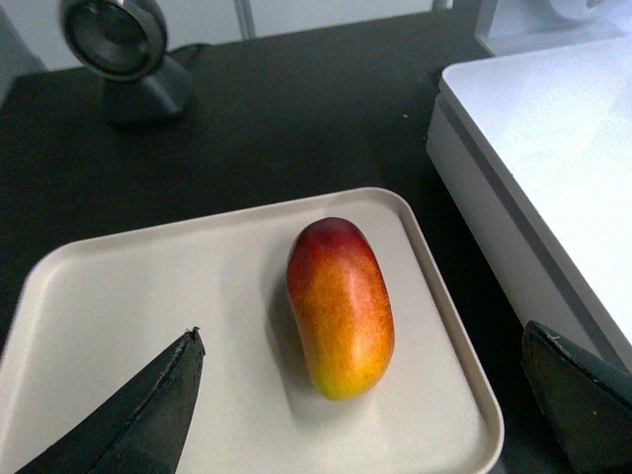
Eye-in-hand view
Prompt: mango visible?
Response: yes

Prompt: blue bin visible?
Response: no

